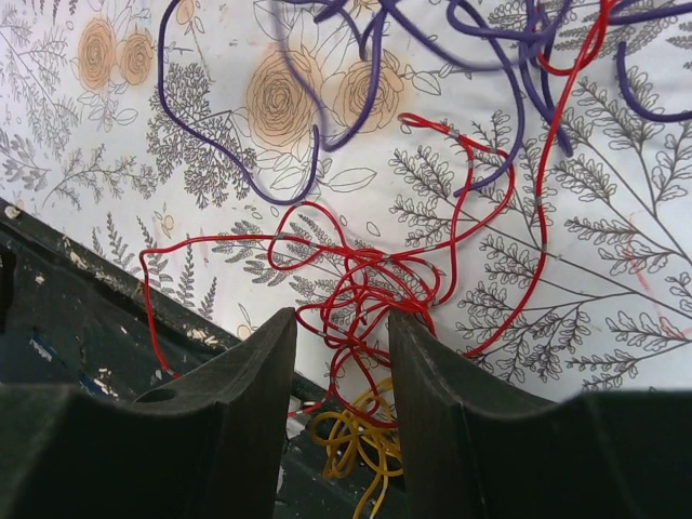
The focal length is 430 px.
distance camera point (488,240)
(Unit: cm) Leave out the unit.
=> 13.4
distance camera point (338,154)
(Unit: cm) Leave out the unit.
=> 16.1
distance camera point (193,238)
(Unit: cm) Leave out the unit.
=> 20.9
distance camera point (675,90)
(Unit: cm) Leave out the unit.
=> 10.7
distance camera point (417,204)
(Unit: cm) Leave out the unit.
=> 14.6
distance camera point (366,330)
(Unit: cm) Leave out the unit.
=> 16.0
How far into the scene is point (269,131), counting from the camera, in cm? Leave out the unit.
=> 17.9
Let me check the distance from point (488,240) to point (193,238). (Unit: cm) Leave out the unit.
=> 14.1
